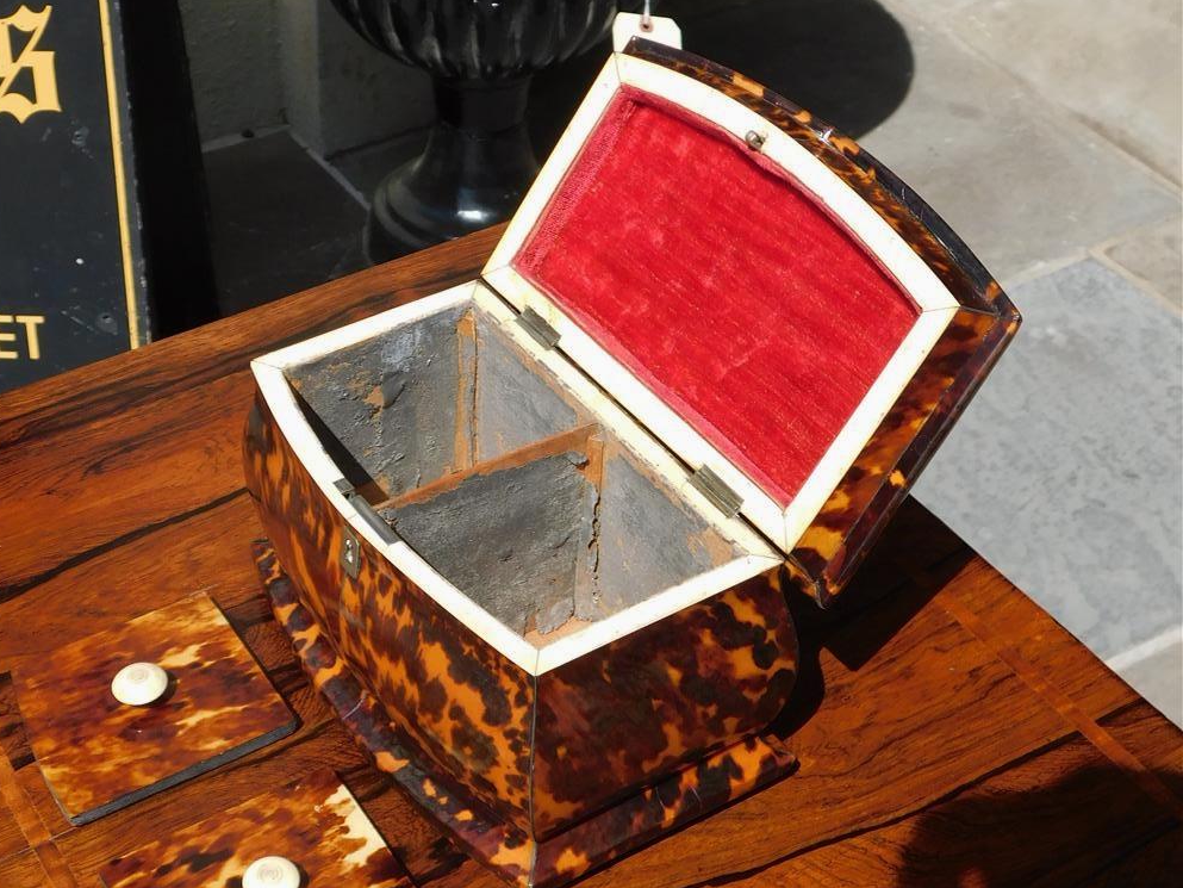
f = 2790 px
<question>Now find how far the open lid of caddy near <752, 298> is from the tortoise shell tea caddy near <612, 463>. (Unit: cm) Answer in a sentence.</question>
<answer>The straight-line distance between the tortoise shell tea caddy near <612, 463> and the open lid of caddy near <752, 298> is 9 cm.</answer>
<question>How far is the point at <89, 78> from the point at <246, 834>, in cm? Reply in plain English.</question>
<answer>Straight-line distance, the point at <89, 78> to the point at <246, 834>: 55 cm.</answer>
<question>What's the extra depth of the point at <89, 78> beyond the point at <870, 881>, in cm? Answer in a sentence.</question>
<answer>The depth of the point at <89, 78> exceeds that of the point at <870, 881> by 42 cm.</answer>
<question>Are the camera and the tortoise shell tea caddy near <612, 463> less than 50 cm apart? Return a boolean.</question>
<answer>false</answer>
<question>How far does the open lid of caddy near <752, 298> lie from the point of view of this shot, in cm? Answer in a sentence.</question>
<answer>The range from the camera to the open lid of caddy near <752, 298> is 104 cm.</answer>
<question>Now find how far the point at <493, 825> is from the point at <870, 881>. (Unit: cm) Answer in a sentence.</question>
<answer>The vector from the point at <870, 881> to the point at <493, 825> has a length of 14 cm.</answer>
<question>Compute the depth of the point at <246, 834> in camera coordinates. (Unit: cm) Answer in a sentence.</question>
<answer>The point at <246, 834> appears at a camera distance of 100 cm.</answer>
